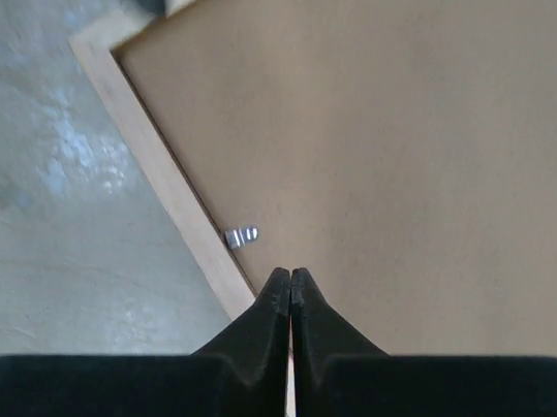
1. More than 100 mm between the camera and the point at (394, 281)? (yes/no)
Yes.
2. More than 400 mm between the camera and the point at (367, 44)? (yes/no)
No.
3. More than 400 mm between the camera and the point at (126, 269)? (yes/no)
No.
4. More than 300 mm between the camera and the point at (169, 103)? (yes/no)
No.
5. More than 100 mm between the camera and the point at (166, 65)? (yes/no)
Yes.
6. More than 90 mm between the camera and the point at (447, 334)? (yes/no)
Yes.
